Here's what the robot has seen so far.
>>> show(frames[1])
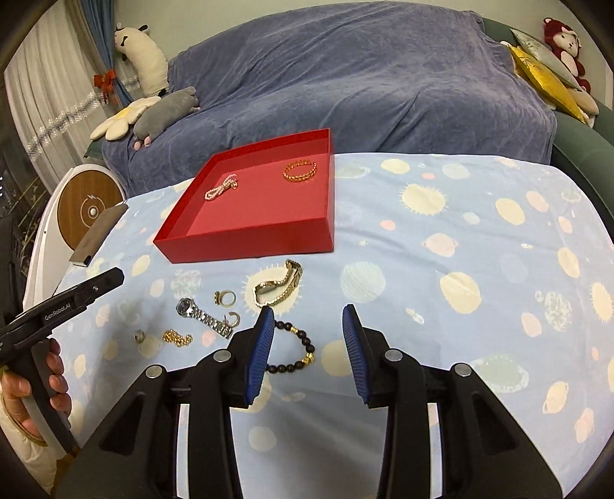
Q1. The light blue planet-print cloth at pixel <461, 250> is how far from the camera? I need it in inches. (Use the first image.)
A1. around 8.8in

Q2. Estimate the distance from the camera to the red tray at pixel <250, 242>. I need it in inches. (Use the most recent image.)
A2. around 10.1in

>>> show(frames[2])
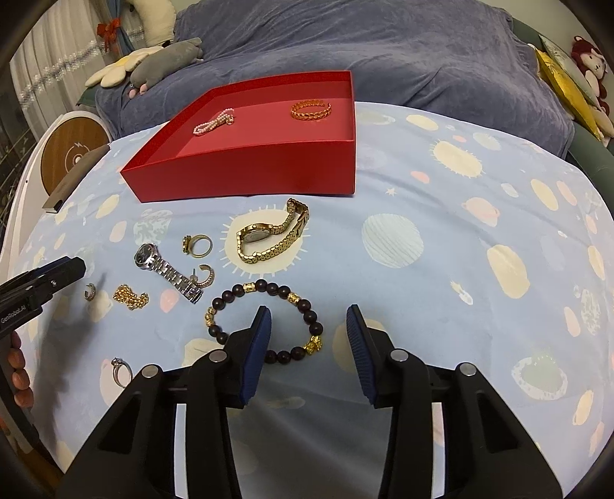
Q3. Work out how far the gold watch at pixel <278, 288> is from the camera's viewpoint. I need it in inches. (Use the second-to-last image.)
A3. around 9.7in

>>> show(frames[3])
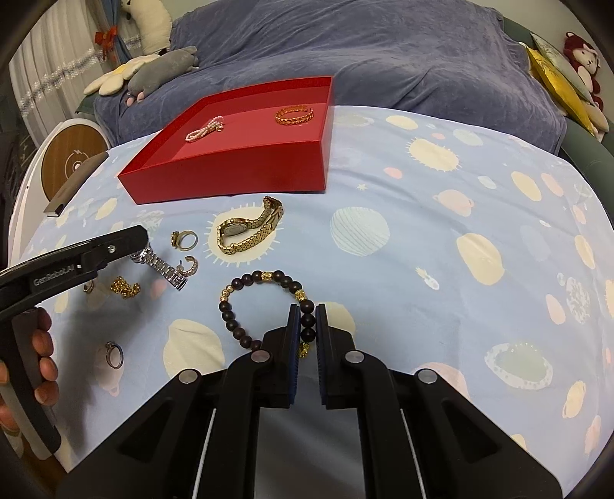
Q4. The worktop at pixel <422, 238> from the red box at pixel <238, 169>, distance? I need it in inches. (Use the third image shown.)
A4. around 6.3in

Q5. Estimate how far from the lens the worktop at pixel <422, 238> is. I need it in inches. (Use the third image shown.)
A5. around 6.5in

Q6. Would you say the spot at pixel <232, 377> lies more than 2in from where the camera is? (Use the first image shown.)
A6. yes

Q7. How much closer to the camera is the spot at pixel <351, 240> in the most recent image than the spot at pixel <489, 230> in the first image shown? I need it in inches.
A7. 2.2in

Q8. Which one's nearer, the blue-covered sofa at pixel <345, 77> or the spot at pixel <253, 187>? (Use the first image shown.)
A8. the spot at pixel <253, 187>

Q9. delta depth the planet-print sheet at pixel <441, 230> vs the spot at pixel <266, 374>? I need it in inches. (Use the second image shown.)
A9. around 1.7in

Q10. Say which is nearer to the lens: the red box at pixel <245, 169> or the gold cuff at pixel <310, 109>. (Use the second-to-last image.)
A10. the red box

